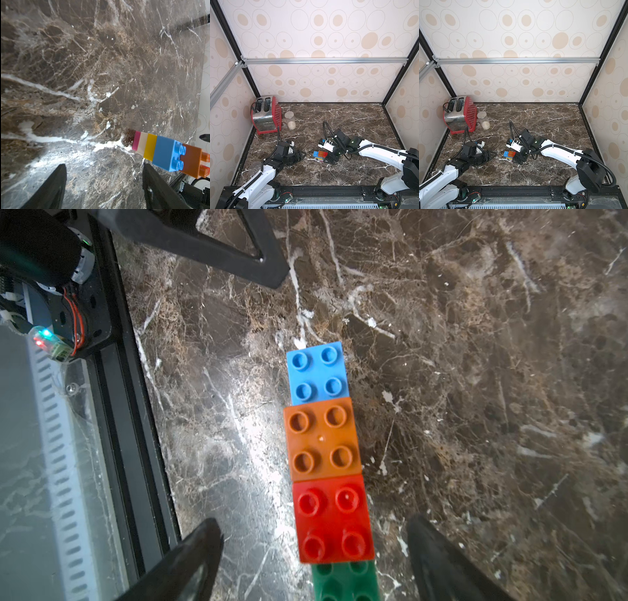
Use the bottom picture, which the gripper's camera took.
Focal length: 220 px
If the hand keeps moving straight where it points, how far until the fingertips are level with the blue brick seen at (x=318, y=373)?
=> 50 millimeters.
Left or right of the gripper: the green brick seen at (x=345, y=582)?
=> Right.
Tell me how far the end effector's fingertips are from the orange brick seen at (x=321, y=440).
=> 37 millimeters.
